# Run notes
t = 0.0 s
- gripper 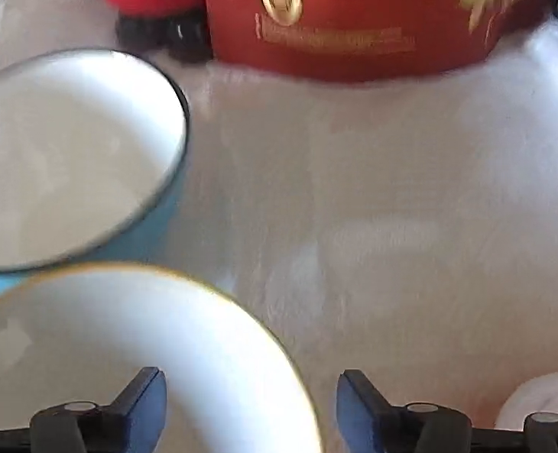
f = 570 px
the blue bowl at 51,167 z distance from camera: 11 inches
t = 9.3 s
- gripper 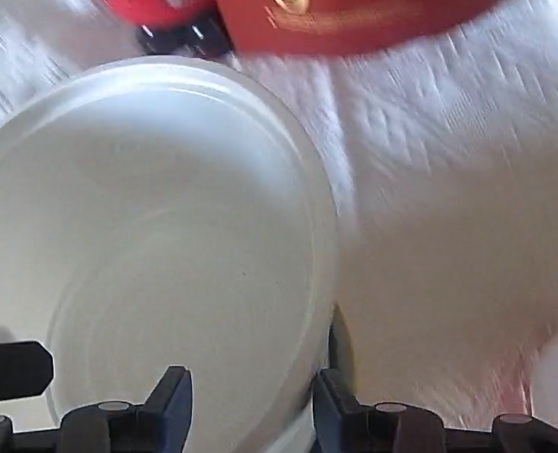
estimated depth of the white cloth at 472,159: 12 inches
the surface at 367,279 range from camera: 11 inches
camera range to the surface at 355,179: 13 inches
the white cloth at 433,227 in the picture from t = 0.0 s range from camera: 11 inches
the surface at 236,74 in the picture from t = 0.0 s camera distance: 14 inches
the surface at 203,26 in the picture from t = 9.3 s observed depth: 15 inches
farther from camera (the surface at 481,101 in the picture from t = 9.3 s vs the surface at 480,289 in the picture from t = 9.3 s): The surface at 481,101 in the picture from t = 9.3 s
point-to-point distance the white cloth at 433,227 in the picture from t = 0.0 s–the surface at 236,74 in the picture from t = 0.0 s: 7 inches
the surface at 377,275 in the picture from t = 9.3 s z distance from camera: 11 inches
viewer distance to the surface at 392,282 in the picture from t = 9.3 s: 11 inches
